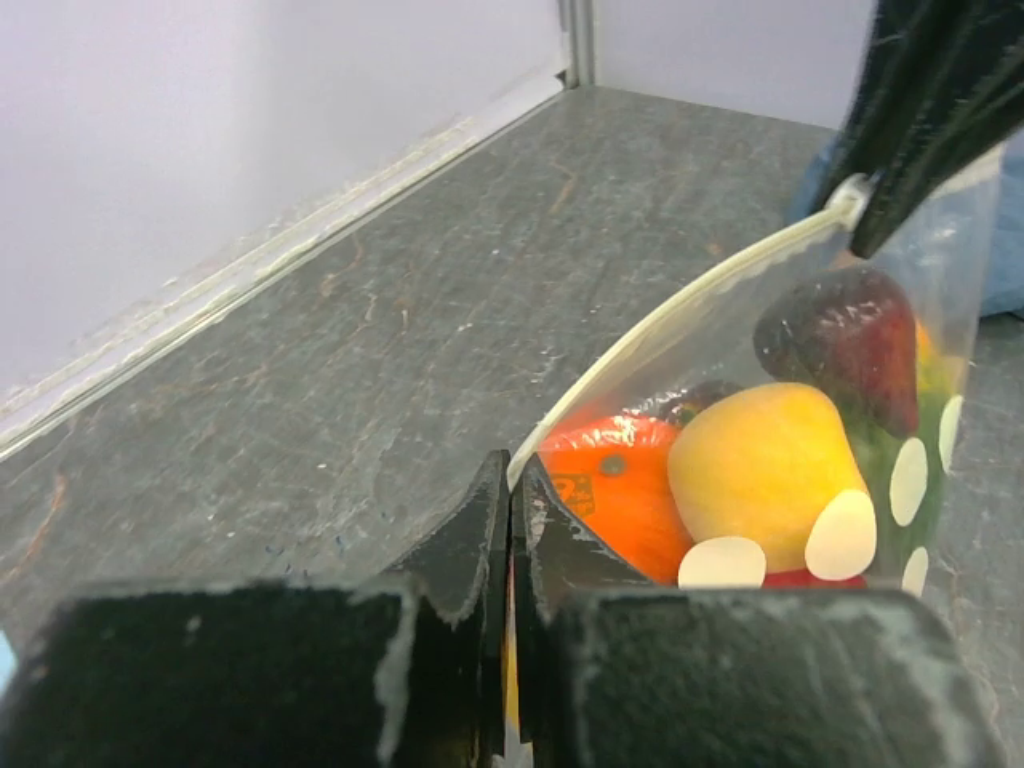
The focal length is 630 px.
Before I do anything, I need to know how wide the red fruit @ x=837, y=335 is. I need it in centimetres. Around 4.2 centimetres across.
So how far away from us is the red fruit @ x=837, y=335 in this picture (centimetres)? I'd estimate 19.4 centimetres.
